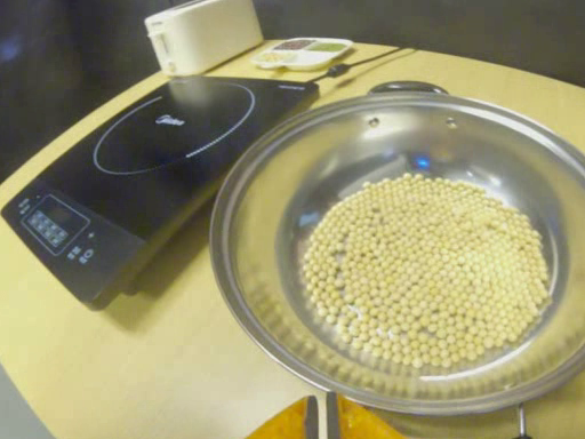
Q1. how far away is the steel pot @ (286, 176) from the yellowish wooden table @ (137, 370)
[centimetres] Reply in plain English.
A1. The yellowish wooden table @ (137, 370) and the steel pot @ (286, 176) sit about 18.7 cm from each other.

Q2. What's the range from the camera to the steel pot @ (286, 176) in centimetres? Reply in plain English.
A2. Relative to the camera, the steel pot @ (286, 176) sits at a depth of 26.4 cm.

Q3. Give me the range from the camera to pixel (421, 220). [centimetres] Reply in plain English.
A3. In camera coordinates, pixel (421, 220) has a depth of 27.0 cm.

